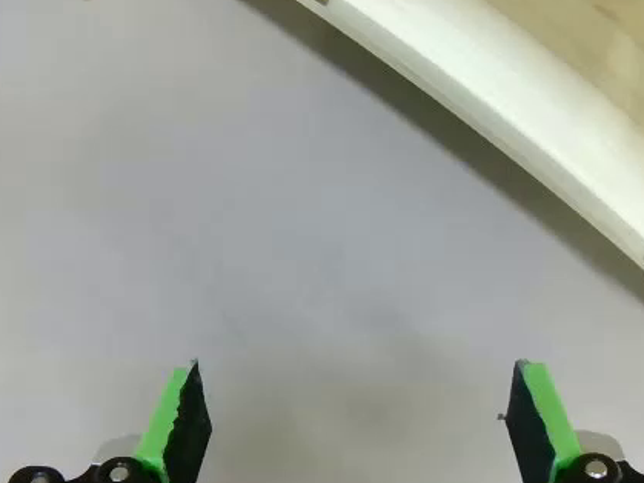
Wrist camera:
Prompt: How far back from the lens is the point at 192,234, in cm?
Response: Approximately 25.3 cm.

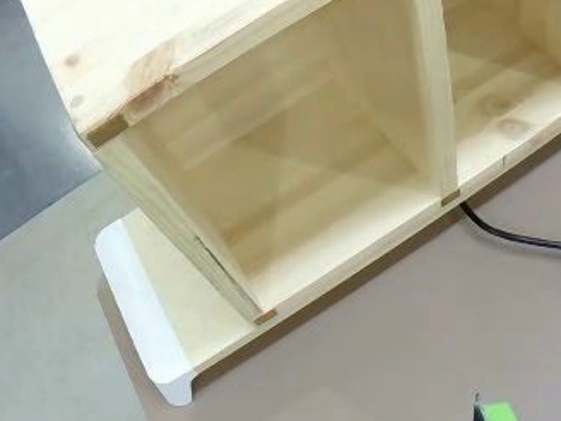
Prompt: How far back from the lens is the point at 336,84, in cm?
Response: Approximately 61.7 cm.

